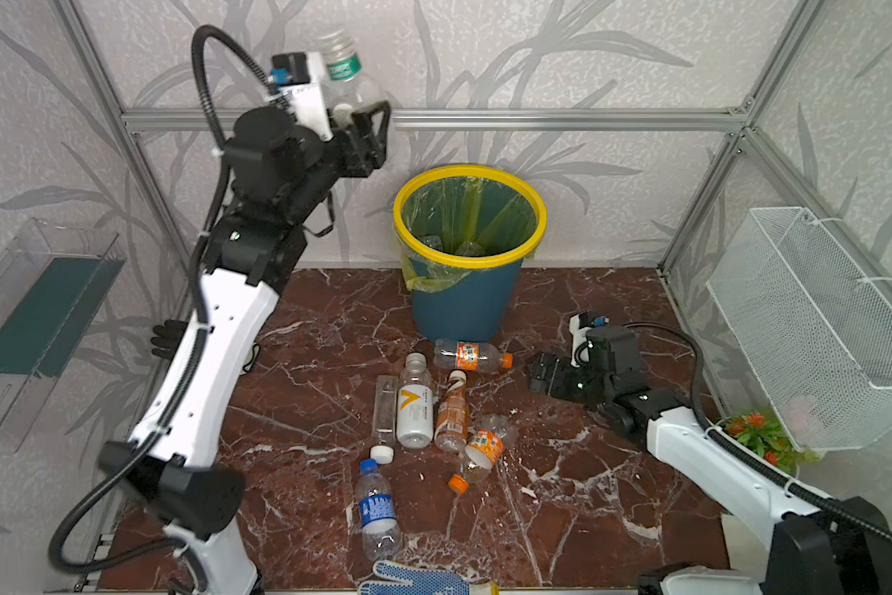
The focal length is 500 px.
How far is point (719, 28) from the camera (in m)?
0.871
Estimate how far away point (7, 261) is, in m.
0.720
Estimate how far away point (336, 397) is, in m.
1.013
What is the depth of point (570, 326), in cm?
82.9
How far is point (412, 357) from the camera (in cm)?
103.4
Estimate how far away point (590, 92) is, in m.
0.965
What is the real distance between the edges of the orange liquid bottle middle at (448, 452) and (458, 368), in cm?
17.2
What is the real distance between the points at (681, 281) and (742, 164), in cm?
32.1
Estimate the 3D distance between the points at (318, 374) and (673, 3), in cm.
92.9
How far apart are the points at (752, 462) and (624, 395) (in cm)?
16.1
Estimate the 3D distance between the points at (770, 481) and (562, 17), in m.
0.769
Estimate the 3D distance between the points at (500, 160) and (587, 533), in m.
0.742
